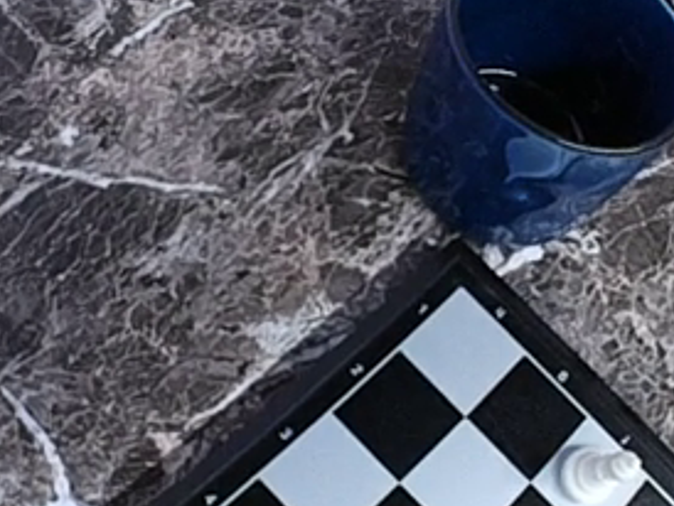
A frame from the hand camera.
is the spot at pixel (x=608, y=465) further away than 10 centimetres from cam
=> Yep
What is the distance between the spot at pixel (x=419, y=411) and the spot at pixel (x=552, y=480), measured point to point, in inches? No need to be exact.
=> 2
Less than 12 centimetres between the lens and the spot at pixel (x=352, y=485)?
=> Nope
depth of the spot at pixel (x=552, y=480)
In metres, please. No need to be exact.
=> 0.27
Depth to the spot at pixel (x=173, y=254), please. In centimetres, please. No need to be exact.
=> 30
